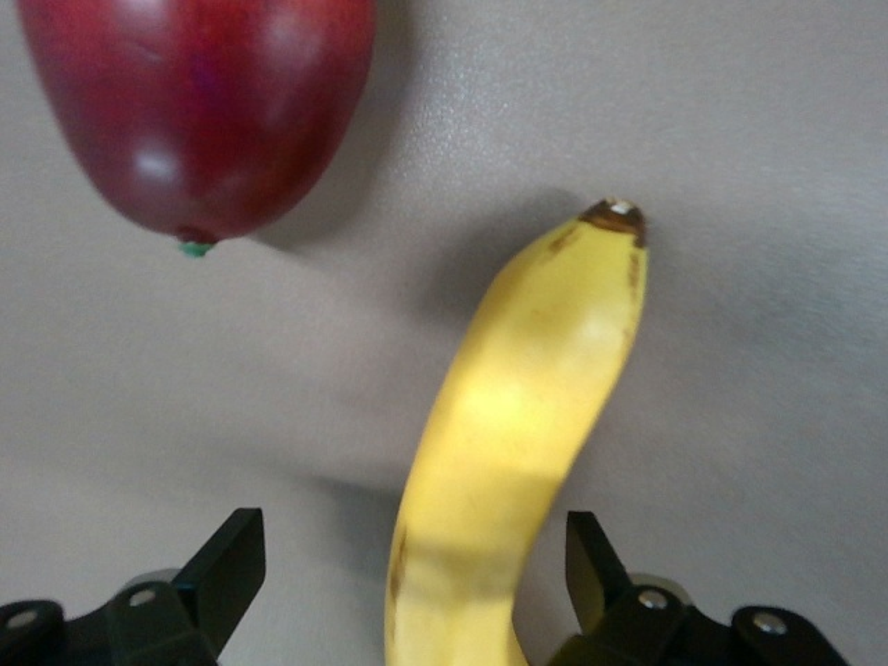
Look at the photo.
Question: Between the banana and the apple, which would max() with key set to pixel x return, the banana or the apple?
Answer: The banana

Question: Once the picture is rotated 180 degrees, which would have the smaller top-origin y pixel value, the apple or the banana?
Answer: The banana

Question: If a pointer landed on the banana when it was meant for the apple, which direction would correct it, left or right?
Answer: Left

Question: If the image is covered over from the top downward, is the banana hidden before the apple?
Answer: No

